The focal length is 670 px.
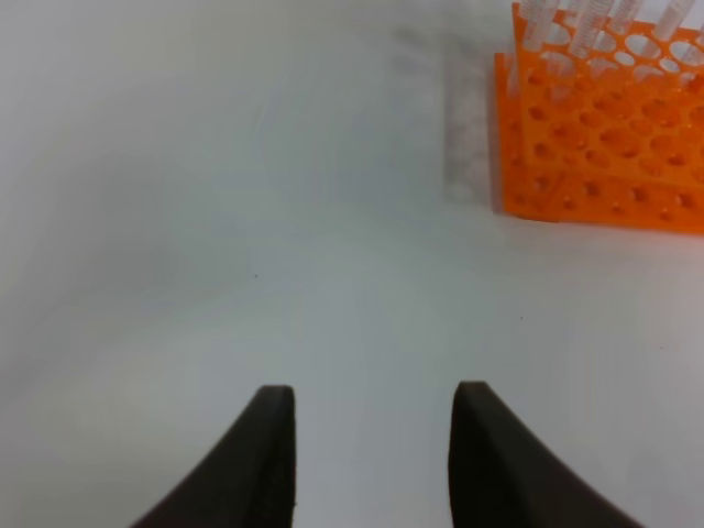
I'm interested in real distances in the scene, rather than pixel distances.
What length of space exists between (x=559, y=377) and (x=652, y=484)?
0.258 feet

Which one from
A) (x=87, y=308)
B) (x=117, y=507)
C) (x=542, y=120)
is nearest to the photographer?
(x=117, y=507)

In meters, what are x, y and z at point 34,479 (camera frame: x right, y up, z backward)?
(-0.162, -0.106, -0.338)

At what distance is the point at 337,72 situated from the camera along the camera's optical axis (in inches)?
21.52

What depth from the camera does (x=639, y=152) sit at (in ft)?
1.593

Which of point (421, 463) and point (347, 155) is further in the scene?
point (347, 155)

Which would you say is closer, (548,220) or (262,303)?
(262,303)

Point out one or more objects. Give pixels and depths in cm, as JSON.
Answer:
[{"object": "blurred pale strip", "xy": [466, 121], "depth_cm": 53.8}]

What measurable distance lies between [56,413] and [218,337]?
0.307 feet

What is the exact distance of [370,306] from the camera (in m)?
0.427

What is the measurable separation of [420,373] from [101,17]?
0.383m

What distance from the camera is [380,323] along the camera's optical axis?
42.2 centimetres

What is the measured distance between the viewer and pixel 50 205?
431mm

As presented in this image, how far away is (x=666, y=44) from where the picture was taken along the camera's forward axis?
54.1 cm

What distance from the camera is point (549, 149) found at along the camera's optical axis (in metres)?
0.461

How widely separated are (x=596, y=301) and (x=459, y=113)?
18.8cm

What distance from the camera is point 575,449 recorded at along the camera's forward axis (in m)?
0.398

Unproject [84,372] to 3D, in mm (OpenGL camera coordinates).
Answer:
(-152, -58, -373)
